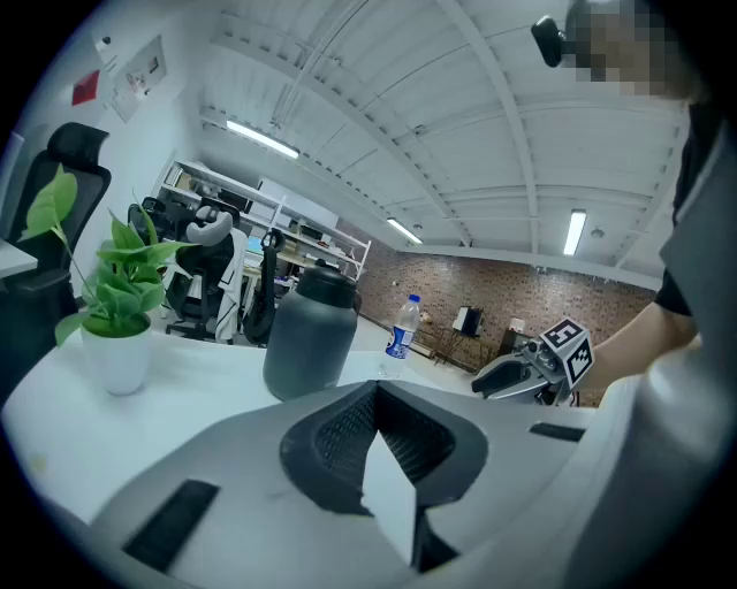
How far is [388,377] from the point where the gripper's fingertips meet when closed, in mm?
369

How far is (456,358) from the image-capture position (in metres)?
3.35

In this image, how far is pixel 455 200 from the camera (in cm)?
267.5

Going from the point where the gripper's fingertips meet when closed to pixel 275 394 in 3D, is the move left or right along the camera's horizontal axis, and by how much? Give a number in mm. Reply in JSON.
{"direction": "left", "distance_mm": 157}

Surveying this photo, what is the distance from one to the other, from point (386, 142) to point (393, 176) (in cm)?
81.8

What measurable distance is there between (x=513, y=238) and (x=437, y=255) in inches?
73.90

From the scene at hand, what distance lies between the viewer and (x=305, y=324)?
23.0 centimetres

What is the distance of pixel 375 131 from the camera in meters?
1.73

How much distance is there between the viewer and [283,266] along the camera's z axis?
3103 millimetres

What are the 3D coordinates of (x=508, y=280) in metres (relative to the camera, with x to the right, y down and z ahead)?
(2.883, -0.247, 3.085)

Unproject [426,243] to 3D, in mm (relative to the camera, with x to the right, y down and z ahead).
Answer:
(1595, -1402, 4759)

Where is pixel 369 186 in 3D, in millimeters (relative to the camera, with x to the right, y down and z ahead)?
(-43, -2126, 3185)

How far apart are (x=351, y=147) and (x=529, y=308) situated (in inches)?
167.92

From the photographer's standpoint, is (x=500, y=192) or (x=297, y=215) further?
(x=297, y=215)

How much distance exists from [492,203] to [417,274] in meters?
2.57

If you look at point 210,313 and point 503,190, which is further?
point 503,190

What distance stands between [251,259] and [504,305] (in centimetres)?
449.7

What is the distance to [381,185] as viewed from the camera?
3.01 metres

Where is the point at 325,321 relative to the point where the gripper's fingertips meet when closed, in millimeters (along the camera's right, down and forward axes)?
(-72, -12, 126)

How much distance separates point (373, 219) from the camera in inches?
166.64

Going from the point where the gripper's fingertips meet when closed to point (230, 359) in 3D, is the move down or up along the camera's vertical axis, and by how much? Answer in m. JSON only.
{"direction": "down", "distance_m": 0.074}

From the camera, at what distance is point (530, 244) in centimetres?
280.3

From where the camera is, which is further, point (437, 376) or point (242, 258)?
point (437, 376)

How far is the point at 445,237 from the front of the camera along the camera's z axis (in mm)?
4219

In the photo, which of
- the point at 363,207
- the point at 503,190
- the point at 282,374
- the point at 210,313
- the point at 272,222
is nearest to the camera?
the point at 282,374

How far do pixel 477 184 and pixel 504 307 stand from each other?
2417 mm

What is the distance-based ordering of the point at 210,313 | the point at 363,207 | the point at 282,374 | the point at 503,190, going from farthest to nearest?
the point at 363,207
the point at 503,190
the point at 210,313
the point at 282,374
